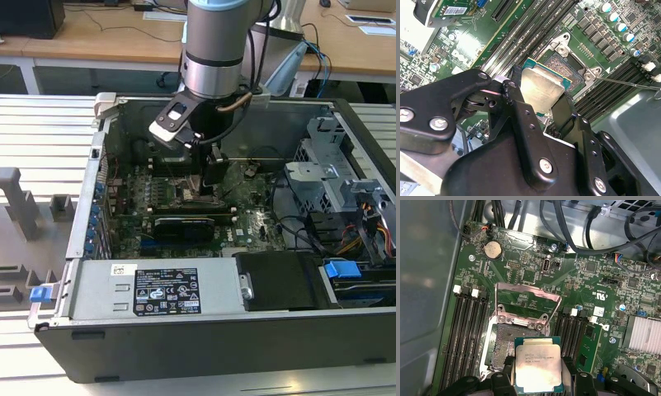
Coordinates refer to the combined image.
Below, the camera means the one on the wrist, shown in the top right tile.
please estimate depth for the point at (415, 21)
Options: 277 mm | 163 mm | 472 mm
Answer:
163 mm
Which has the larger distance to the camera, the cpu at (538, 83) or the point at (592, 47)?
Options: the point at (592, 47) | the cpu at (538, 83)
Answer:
the point at (592, 47)
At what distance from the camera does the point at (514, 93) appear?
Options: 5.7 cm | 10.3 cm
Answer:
10.3 cm
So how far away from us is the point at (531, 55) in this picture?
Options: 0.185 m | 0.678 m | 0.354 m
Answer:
0.185 m
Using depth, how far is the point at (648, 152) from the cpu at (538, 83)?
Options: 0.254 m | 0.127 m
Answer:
0.127 m
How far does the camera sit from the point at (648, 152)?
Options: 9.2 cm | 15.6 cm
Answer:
15.6 cm
